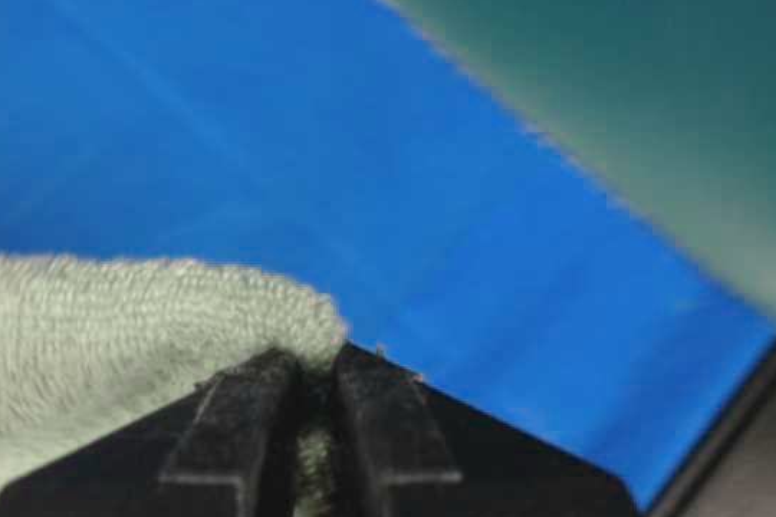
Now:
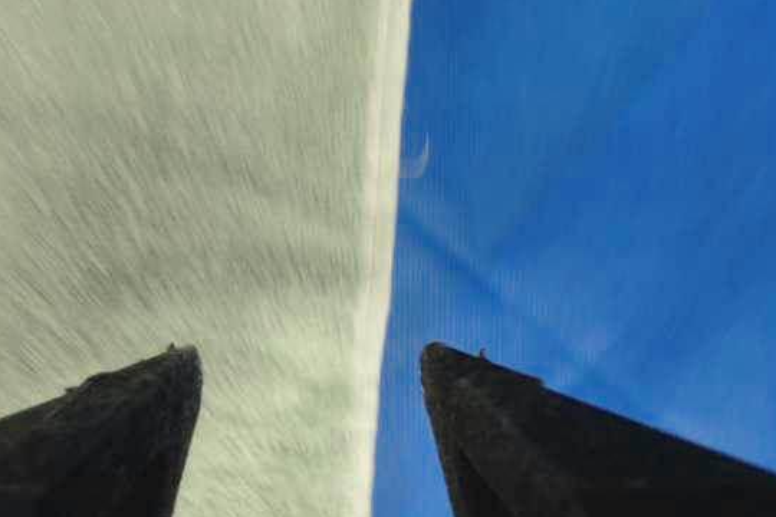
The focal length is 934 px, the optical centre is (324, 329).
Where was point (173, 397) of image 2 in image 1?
on the gripper
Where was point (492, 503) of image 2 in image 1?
on the gripper
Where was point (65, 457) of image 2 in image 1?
on the gripper
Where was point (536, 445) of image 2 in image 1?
on the gripper
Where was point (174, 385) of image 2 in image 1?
on the gripper
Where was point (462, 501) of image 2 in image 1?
on the gripper
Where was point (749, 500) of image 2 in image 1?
on the gripper
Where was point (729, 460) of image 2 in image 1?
on the gripper
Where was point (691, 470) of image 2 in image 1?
on the gripper
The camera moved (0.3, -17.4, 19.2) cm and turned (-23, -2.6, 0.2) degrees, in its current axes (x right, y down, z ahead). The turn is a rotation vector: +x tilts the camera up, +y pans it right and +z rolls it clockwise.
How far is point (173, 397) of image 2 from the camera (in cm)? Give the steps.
Match in image 1: it moves with the camera, so can't triangulate
Depth by eye ≈ 13.2 cm
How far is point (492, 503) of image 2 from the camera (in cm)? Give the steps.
Match in image 1: it moves with the camera, so can't triangulate
Depth by eye ≈ 12.8 cm
